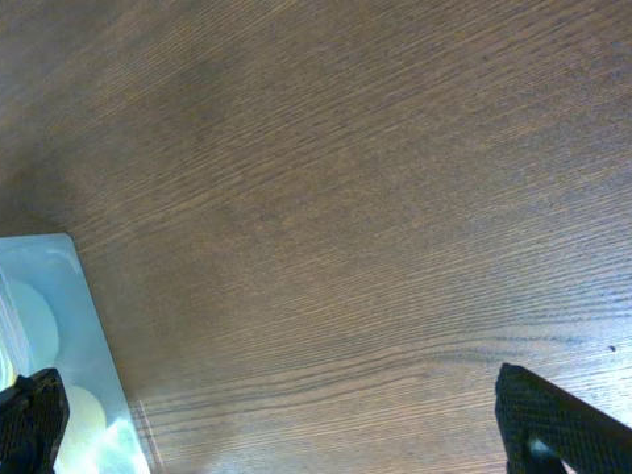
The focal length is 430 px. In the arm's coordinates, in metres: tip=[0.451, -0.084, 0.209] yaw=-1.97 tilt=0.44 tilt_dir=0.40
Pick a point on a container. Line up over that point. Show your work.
Container: at (16, 274)
Spot straight below the gripper: (371, 248)
Gap right in the picture ≈ -0.256 m
Gap up in the picture ≈ -0.024 m
Picture right, in the arm's axes = (cos(yaw), sin(yaw)) = (cos(-1.97), sin(-1.97)) = (-0.389, -0.921)
Picture up, in the arm's axes = (-sin(yaw), cos(yaw)) = (0.921, -0.389)
Move = gap right × picture right + gap up × picture up = -0.256 × (-0.389, -0.921) + (-0.024) × (0.921, -0.389) = (0.077, 0.245) m
Target = tip + move = (0.451, -0.084) + (0.077, 0.245) = (0.528, 0.161) m
Distance to move = √(0.077² + 0.245²) = 0.257 m
Lined up before the move (within 0.02 m)? 0.257 ≥ 0.02, so no
